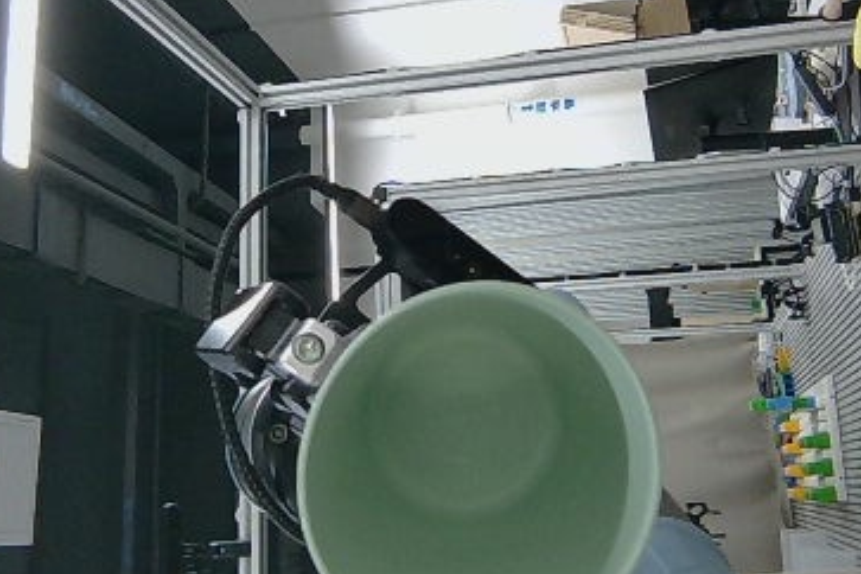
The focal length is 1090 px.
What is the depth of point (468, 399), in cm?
30.2
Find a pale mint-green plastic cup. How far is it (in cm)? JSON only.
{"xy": [477, 466], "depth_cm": 30.4}
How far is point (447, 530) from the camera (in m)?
0.296
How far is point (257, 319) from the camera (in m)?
0.332
